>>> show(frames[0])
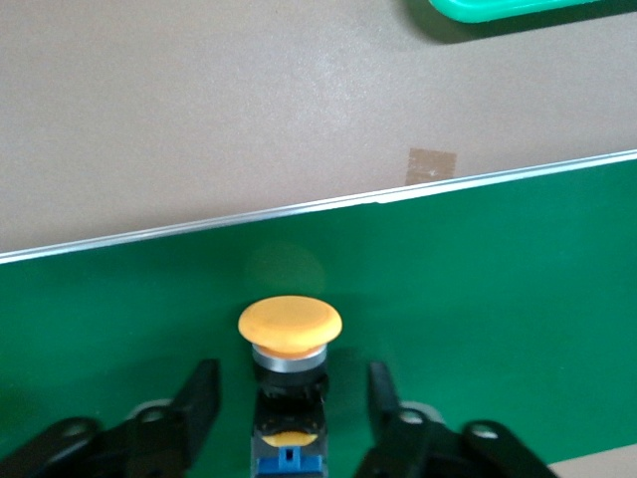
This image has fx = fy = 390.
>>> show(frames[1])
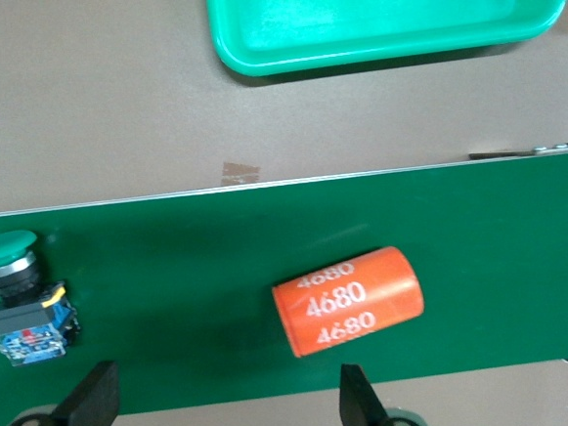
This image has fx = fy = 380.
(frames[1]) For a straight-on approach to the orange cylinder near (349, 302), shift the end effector six centimetres right and two centimetres up.
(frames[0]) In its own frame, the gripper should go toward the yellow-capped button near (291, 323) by zero centimetres left and three centimetres up.
